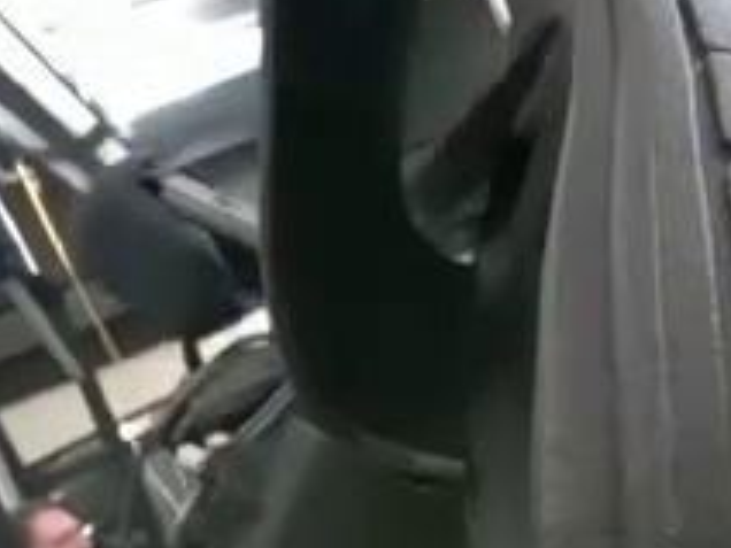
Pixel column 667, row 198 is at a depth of 0.080 meters.
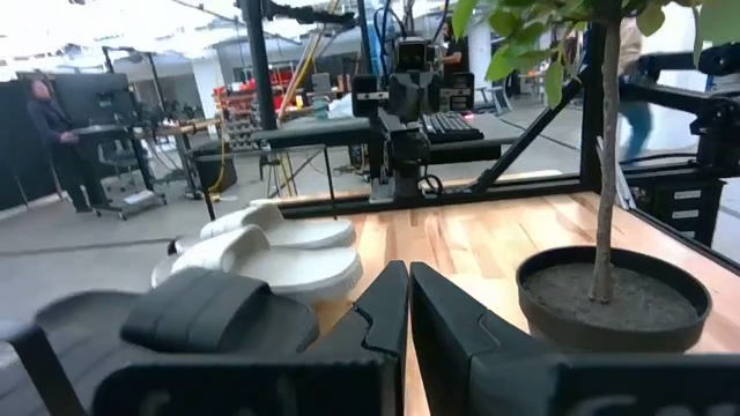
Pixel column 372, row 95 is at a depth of 0.561 meters.
